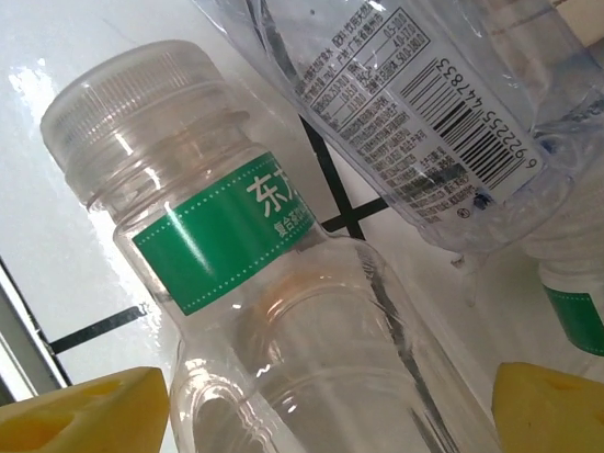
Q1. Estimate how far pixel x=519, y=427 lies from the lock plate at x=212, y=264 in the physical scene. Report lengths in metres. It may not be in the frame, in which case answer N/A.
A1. N/A

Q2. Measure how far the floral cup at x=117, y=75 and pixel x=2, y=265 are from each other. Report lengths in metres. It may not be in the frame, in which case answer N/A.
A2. N/A

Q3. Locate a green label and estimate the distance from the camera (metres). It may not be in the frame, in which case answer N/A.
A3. x=232, y=224, 0.082 m

